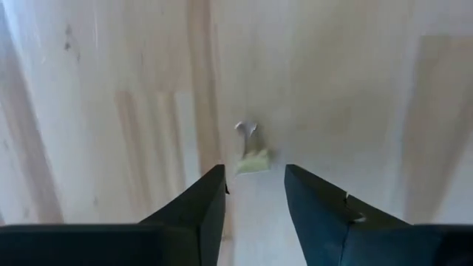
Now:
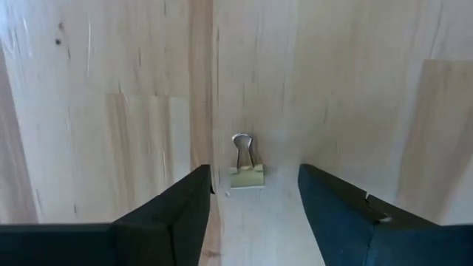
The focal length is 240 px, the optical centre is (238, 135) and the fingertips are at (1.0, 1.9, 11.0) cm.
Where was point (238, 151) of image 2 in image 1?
[242, 138]
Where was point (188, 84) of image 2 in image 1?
[190, 78]
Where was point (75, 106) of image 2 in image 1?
[88, 105]
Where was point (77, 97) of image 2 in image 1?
[89, 97]
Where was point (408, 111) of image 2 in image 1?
[405, 89]
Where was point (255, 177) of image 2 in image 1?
[260, 163]
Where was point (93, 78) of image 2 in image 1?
[102, 78]
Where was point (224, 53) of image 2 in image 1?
[223, 48]
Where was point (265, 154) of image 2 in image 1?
[268, 139]
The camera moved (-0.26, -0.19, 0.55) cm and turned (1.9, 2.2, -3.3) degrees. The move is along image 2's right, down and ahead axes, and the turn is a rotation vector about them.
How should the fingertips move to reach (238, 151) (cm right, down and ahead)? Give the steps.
Match in image 1: (242, 138)
Lens distortion: small
With the camera's turn undone = (242, 138) rotated by (-1.9, -2.2, 3.3) degrees = (232, 146)
Parallax in x = 232 − 238 = -6 px, too small to triangulate
Depth ≈ 11.4 cm
Right of the camera = (x − centre x) × depth ÷ focal length = (238 − 238) × 11.4 ÷ 240 = 0.0 cm
Down from the camera = (y − centre y) × depth ÷ focal length = (151 − 135) × 11.4 ÷ 240 = 0.8 cm
Offset = (right, down, depth) − fingertips = (0.0, 0.8, 11.4) − (1.0, 1.9, 11.0) = (-1.0, -1.1, 0.4) cm
Is that point where the fingertips would close? maybe
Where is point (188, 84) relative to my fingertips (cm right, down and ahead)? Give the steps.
Match in image 1: (190, 78)
Lens distortion: small
With the camera's turn undone = (190, 78) rotated by (-1.9, -2.2, 3.3) degrees = (184, 83)
Parallax in x = 184 − 188 = -4 px, too small to triangulate
Depth ≈ 10.8 cm
Right of the camera = (x − centre x) × depth ÷ focal length = (188 − 238) × 10.8 ÷ 240 = -2.2 cm
Down from the camera = (y − centre y) × depth ÷ focal length = (84 − 135) × 10.8 ÷ 240 = -2.3 cm
Offset = (right, down, depth) − fingertips = (-2.2, -2.3, 10.8) − (1.0, 1.9, 11.0) = (-3.2, -4.2, -0.2) cm
Is that point where the fingertips would close? no
